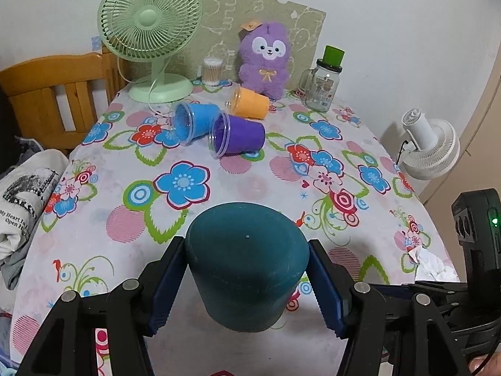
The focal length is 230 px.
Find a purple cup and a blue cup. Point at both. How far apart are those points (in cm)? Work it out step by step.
Purple cup: pixel (233, 135), depth ≈ 34.1 cm
Blue cup: pixel (247, 253), depth ≈ 9.2 cm
Difference in the image plane ≈ 10.2 cm
Depth difference = 34.1 - 9.2 = 24.9 cm
Total distance = √(difference in the image plane² + depth difference²) = √(10.2² + 24.9²) = 26.9 cm
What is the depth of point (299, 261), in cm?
9.4
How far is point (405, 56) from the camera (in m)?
0.590
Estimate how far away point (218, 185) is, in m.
0.334
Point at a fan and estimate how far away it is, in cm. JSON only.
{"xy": [151, 12], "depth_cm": 30.3}
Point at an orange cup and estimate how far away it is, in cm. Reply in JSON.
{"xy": [245, 104], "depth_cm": 44.3}
